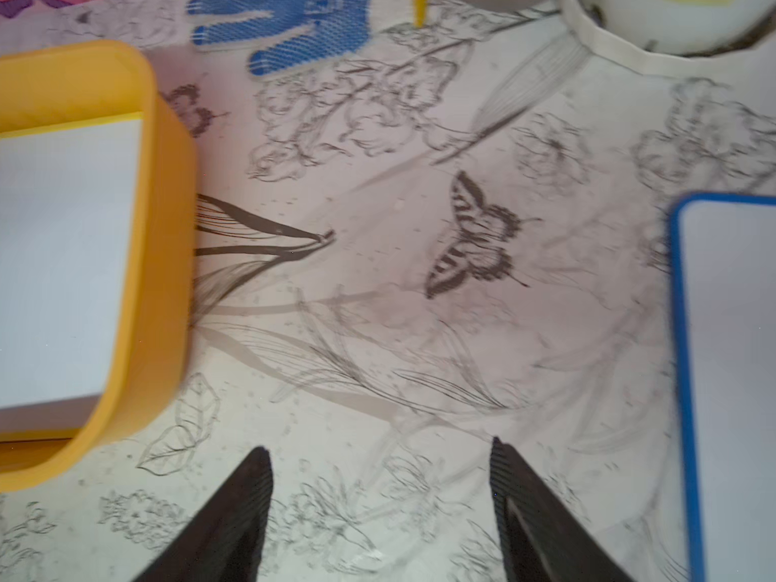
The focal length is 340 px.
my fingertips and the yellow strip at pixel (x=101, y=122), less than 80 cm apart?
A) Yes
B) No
A
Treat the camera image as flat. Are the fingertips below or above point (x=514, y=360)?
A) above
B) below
B
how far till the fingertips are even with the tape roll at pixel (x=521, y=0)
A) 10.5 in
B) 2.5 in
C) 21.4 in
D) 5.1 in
A
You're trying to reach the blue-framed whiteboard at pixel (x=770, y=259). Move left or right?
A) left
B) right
B
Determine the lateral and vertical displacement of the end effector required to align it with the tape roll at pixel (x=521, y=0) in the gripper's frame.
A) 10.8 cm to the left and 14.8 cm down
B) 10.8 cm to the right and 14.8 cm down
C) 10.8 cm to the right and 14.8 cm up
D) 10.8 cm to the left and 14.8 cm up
C
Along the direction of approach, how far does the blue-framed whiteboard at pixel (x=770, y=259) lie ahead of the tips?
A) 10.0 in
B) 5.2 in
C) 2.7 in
B
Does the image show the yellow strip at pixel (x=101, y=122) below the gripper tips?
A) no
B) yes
A
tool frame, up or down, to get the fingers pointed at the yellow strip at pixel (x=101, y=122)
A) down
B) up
B
